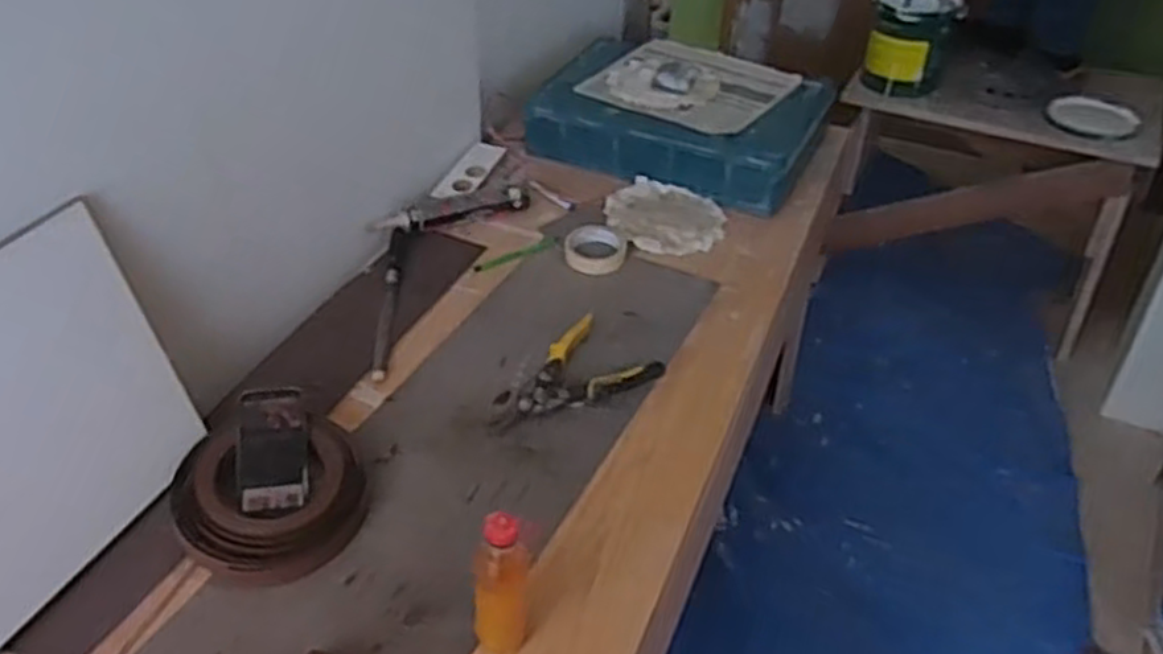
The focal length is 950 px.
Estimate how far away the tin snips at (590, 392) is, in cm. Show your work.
Edge pixels: (493, 428), (661, 360)
Actual size ~ 23.5 cm
Size in the image = sqrt((661 - 493)**2 + (428 - 360)**2) = 181 px
Depth = focal length * actual size / size in the image = 950 * 23.5 / 181 = 123.3 cm
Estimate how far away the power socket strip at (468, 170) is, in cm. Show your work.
Edge pixels: (494, 144), (445, 199)
Actual size ~ 12.9 cm
Size in the image = sqrt((494 - 445)**2 + (199 - 144)**2) = 74 px
Depth = focal length * actual size / size in the image = 950 * 12.9 / 74 = 165.6 cm
